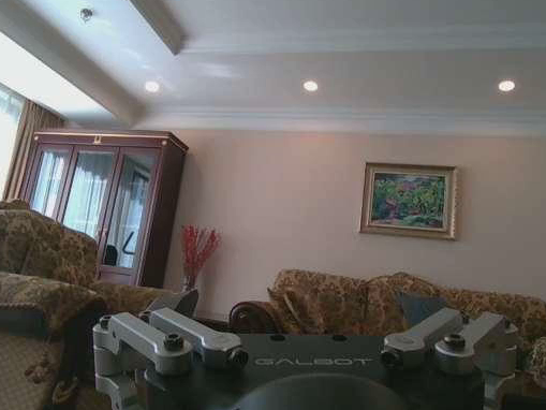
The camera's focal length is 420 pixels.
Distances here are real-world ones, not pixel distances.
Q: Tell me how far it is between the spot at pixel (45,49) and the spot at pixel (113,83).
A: 0.79 meters
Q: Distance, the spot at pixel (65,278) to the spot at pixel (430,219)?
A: 2.80 meters
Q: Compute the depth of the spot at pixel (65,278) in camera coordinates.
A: 2.21 meters
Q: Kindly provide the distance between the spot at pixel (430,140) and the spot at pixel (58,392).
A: 3.36 meters
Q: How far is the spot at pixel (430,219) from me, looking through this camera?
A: 3.57 meters
